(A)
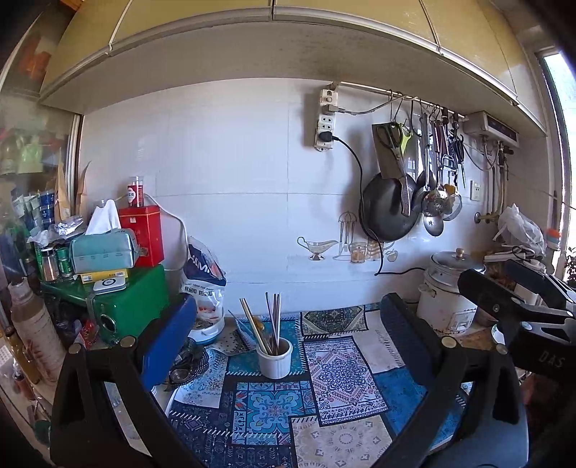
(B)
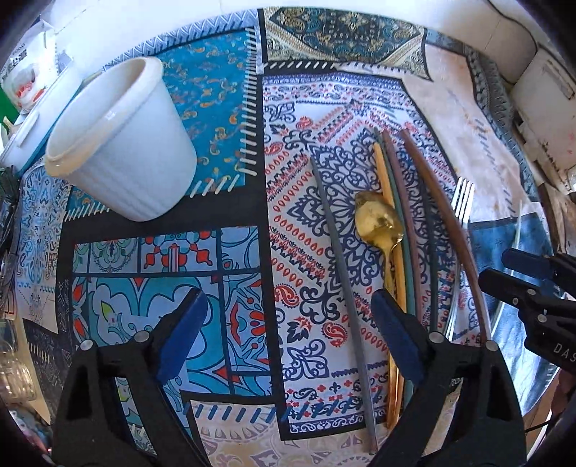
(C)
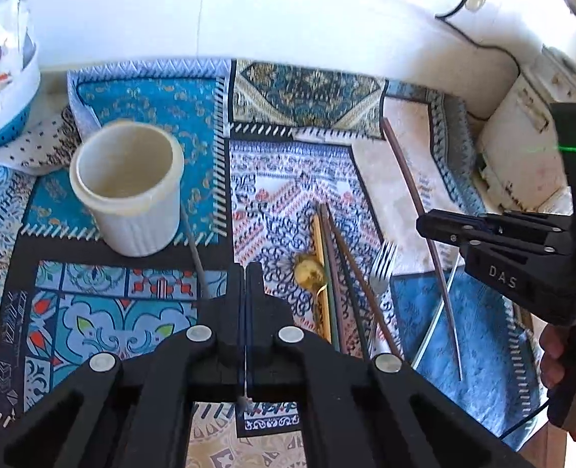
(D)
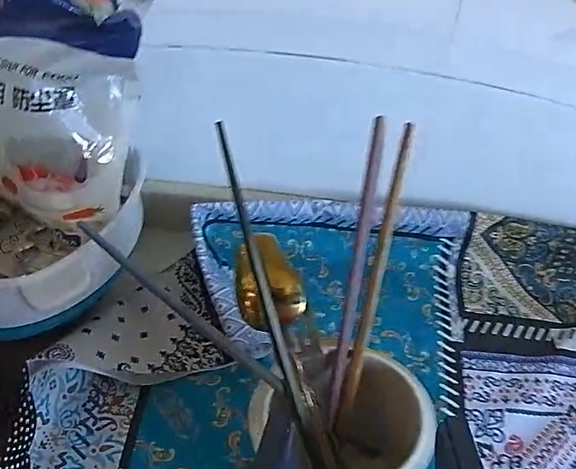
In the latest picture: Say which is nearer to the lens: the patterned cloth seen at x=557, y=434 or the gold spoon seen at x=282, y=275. gold spoon
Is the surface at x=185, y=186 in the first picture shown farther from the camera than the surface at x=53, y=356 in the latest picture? yes
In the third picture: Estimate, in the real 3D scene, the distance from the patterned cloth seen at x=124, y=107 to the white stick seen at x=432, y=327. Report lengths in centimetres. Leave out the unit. 46
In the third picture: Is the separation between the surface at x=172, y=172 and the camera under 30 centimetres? yes
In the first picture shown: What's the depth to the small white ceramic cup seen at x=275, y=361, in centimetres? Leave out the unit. 47
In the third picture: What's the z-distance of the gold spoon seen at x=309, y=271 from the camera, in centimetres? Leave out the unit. 30
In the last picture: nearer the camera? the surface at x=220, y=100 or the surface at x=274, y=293 surface at x=274, y=293
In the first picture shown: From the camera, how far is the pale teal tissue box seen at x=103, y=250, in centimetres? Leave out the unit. 43
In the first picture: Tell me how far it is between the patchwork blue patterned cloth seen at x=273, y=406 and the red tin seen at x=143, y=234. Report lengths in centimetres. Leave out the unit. 59
